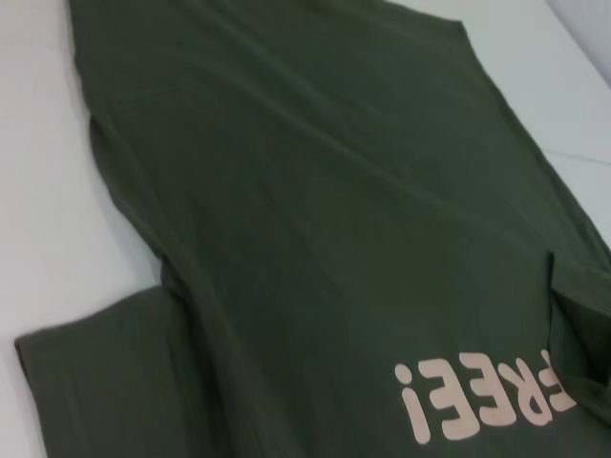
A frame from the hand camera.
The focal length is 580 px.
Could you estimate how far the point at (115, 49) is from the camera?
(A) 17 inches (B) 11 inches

(A) 17 inches

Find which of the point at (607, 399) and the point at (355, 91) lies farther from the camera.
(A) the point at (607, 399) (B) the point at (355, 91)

(B) the point at (355, 91)

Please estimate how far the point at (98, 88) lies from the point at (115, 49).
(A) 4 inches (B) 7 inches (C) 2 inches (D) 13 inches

(C) 2 inches

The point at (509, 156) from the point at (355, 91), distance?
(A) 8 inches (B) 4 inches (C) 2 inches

(A) 8 inches

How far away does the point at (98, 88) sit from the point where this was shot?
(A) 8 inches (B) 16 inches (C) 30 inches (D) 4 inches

(B) 16 inches

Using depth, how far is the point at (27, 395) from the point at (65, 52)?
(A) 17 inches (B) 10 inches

(B) 10 inches

